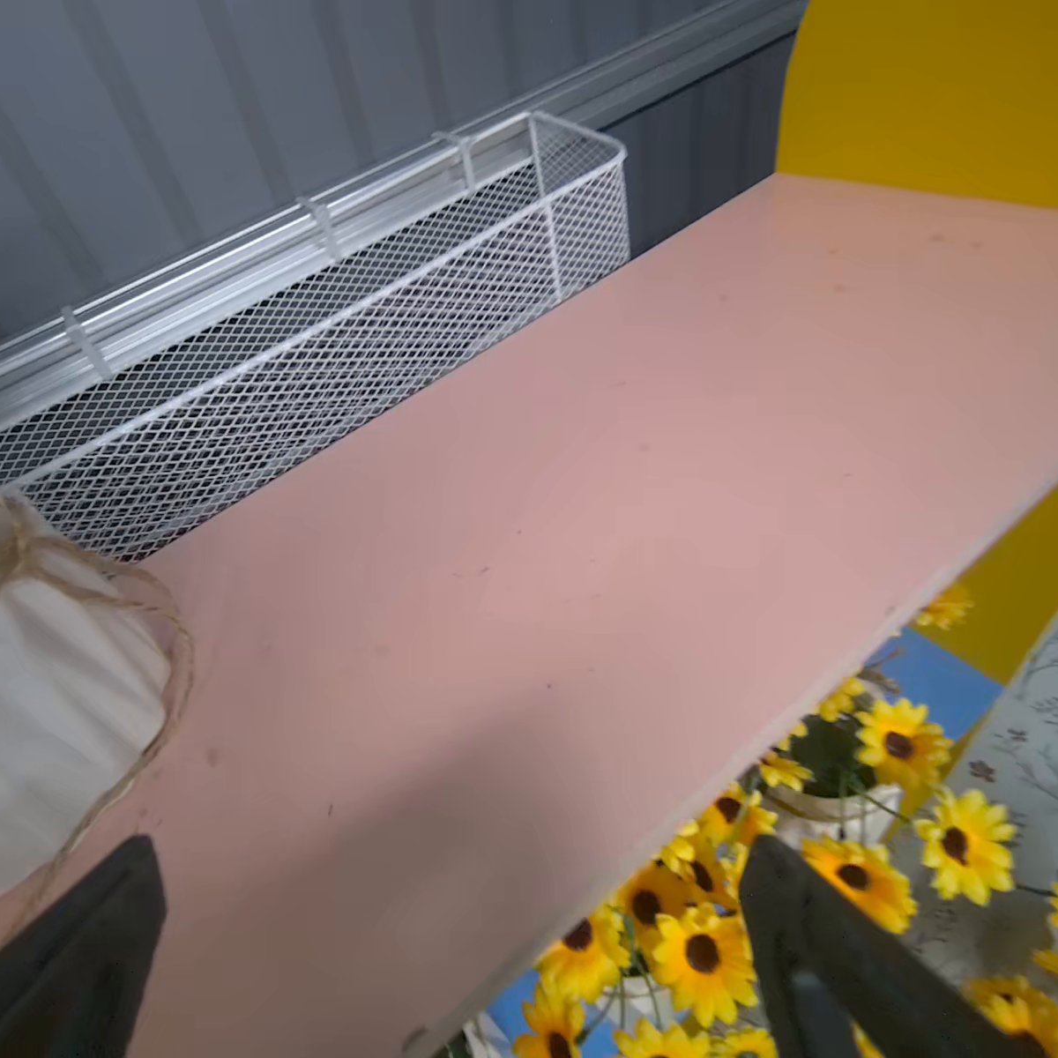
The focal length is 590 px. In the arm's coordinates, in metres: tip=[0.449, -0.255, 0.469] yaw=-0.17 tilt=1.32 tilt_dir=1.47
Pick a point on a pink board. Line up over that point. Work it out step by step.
Pink board: pixel (521, 614)
Spot straight below the gripper: (503, 955)
Error right in the image ≈ 0.012 m
Error up in the image ≈ 0.082 m
Image right, in the arm's axes = (cos(yaw), sin(yaw)) = (cos(-0.17), sin(-0.17)) = (0.986, -0.169)
Image up, in the arm's axes = (-sin(yaw), cos(yaw)) = (0.169, 0.986)
Move = error right × image right + error up × image up = 0.012 × (0.986, -0.169) + 0.082 × (0.169, 0.986) = (0.026, 0.079) m
Goal = tip + move = (0.449, -0.255) + (0.026, 0.079) = (0.475, -0.176) m
Length of the move = √(0.026² + 0.079²) = 0.083 m
Lined up to begin with (within 0.02 m)? 0.083 ≥ 0.02, so no
